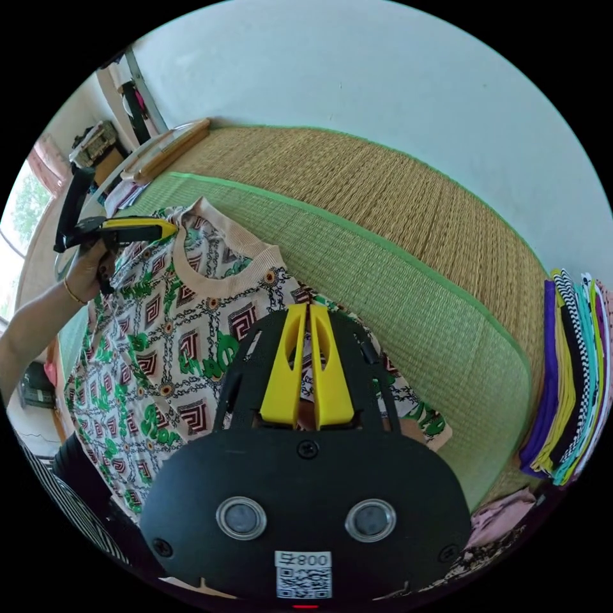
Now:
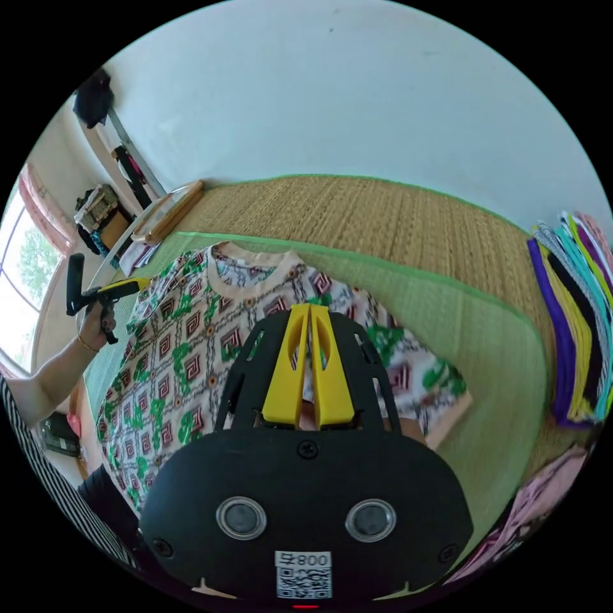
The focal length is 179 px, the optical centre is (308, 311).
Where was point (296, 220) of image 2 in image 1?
[316, 179]
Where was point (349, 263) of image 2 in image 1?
[374, 250]
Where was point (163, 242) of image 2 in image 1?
[153, 182]
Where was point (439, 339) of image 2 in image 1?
[452, 365]
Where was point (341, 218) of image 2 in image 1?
[372, 191]
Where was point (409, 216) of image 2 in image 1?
[447, 213]
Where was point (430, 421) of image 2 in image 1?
hidden
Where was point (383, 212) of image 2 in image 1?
[420, 199]
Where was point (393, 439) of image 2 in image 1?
on the gripper
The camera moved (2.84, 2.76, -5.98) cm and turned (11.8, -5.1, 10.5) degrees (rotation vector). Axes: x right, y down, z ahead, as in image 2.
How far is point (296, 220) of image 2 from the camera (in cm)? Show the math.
Same point in image 1: (316, 179)
Lens distortion: too large to triangulate
Depth by eye ≈ 37.3 cm
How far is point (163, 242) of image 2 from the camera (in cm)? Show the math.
Same point in image 1: (153, 182)
Lens distortion: too large to triangulate
Depth by eye ≈ 53.8 cm
